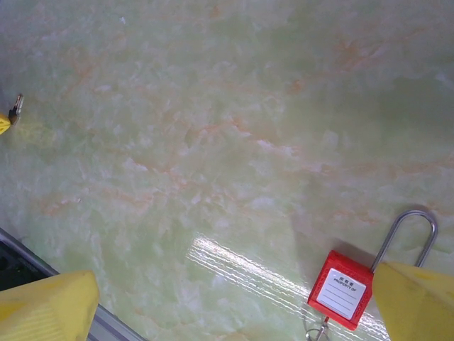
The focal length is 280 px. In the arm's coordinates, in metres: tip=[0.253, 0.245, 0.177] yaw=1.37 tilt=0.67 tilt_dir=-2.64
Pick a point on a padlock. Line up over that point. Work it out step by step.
Padlock: at (341, 294)
Where the gripper would land: (319, 222)
Gap right in the image ≈ 0.017 m
Gap up in the image ≈ -0.053 m
Image right, in the arm's axes = (cos(yaw), sin(yaw)) = (cos(1.37), sin(1.37)) = (0.199, 0.980)
Image up, in the arm's axes = (-sin(yaw), cos(yaw)) = (-0.980, 0.199)
Move = gap right × image right + gap up × image up = 0.017 × (0.199, 0.980) + (-0.053) × (-0.980, 0.199) = (0.055, 0.006) m
Goal = tip + move = (0.253, 0.245) + (0.055, 0.006) = (0.308, 0.251) m
Length of the move = √(0.055² + 0.006²) = 0.055 m
Lined up before the move (within 0.02 m)? 0.055 ≥ 0.02, so no
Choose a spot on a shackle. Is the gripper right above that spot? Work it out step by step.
Shackle: at (412, 212)
Where the gripper would land: (319, 222)
Gap right in the image ≈ 0.067 m
Gap up in the image ≈ 0.010 m
Image right, in the arm's axes = (cos(yaw), sin(yaw)) = (cos(1.37), sin(1.37)) = (0.199, 0.980)
Image up, in the arm's axes = (-sin(yaw), cos(yaw)) = (-0.980, 0.199)
Move = gap right × image right + gap up × image up = 0.067 × (0.199, 0.980) + 0.010 × (-0.980, 0.199) = (0.004, 0.068) m
Goal = tip + move = (0.253, 0.245) + (0.004, 0.068) = (0.257, 0.313) m
Length of the move = √(0.004² + 0.068²) = 0.068 m
Lined up (within 0.02 m)? 0.068 ≥ 0.02, so no
